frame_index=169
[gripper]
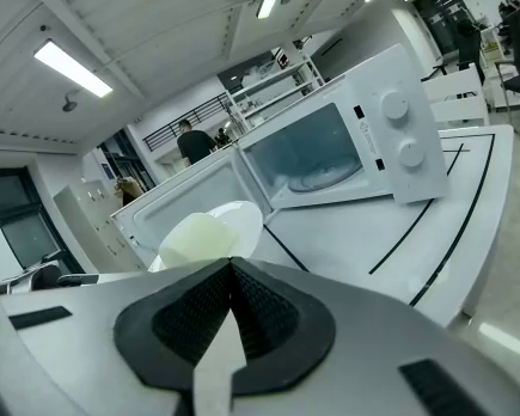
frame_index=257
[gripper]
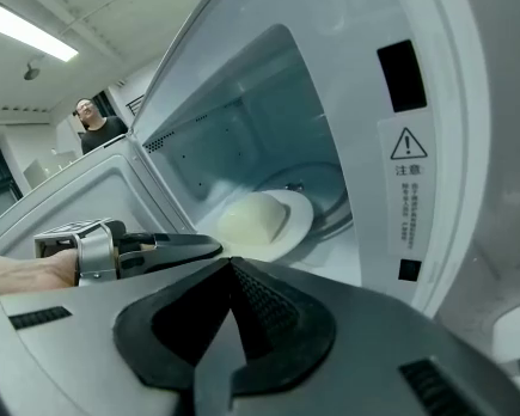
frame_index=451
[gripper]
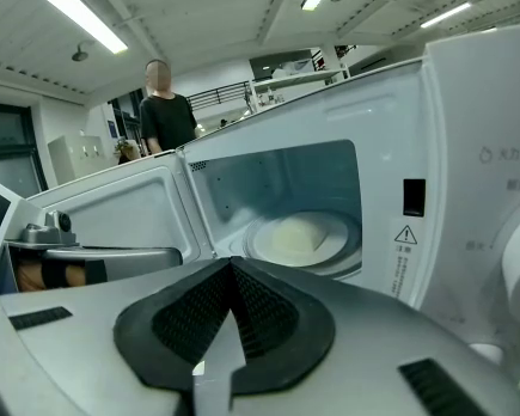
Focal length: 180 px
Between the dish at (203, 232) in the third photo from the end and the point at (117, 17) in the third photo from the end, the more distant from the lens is the point at (117, 17) in the third photo from the end.
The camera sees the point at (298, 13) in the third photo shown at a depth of 1.78 m.
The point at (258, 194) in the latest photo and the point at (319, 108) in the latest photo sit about 0.35 m from each other.
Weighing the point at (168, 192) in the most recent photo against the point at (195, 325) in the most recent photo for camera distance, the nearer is the point at (195, 325) in the most recent photo.
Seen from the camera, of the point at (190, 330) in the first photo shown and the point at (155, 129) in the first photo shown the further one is the point at (155, 129) in the first photo shown.
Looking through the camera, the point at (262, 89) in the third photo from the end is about 2.96 m away.
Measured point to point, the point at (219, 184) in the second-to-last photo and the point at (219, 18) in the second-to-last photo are 0.33 m apart.
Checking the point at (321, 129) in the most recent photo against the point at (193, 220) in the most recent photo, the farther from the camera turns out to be the point at (193, 220) in the most recent photo.
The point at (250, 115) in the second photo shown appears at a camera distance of 0.39 m.
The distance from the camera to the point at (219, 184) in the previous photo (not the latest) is 0.37 m.
